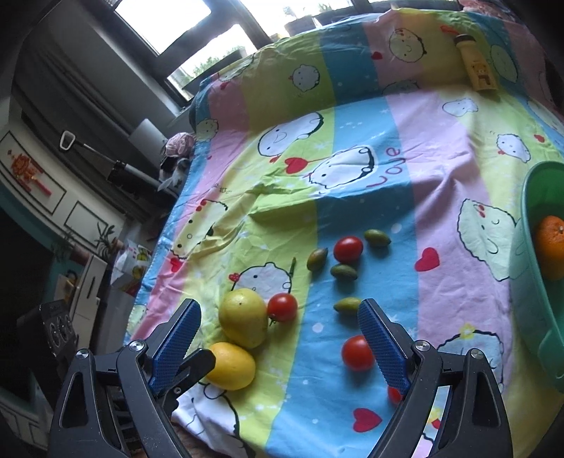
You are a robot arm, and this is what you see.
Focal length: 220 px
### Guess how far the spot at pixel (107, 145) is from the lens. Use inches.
40 inches

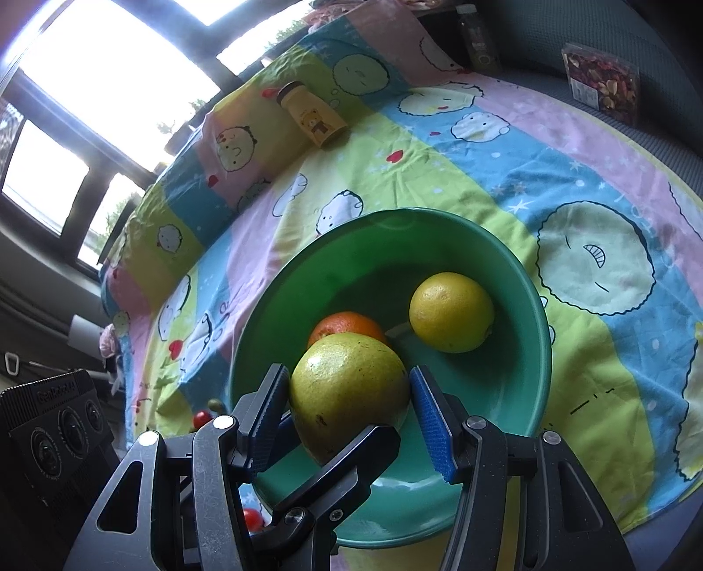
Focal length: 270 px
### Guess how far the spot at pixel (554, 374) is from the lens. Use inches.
5 inches

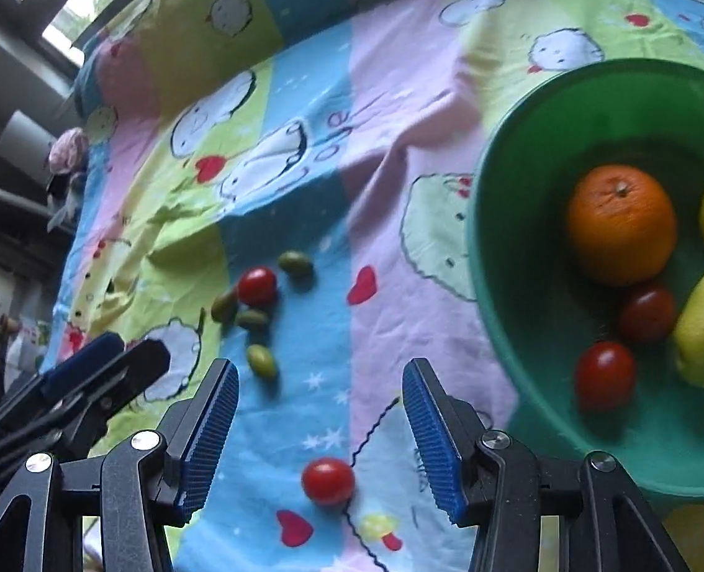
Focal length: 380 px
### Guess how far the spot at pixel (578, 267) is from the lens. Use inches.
7 inches

